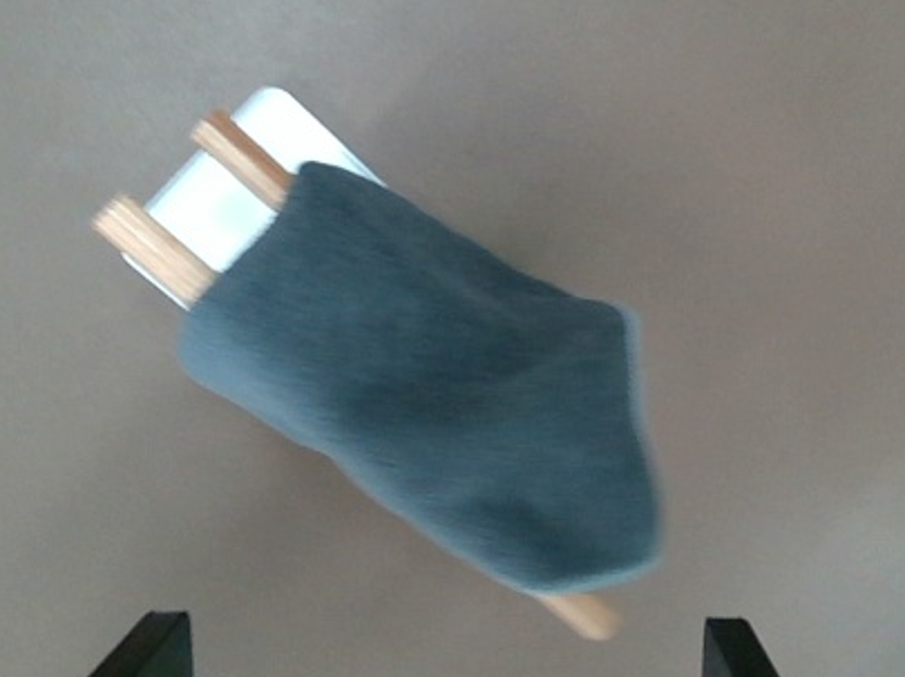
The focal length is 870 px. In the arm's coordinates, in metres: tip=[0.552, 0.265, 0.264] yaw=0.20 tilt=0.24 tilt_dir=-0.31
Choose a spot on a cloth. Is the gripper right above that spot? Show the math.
Cloth: at (434, 396)
Where the gripper would land: (391, 408)
Offset right in the image: about 0.015 m
Offset up in the image: about 0.001 m
Image right, in the arm's axes = (cos(yaw), sin(yaw)) = (cos(0.20), sin(0.20)) = (0.980, 0.199)
Image up, in the arm's axes = (-sin(yaw), cos(yaw)) = (-0.199, 0.980)
Move = offset right * image right + offset up * image up = 0.015 * (0.980, 0.199) + 0.001 * (-0.199, 0.980) = (0.015, 0.004) m
Goal = tip + move = (0.552, 0.265) + (0.015, 0.004) = (0.567, 0.269) m
Distance to move = sqrt(0.015^2 + 0.004^2) = 0.016 m
Lined up (within 0.02 m)? 0.016 < 0.02, so yes
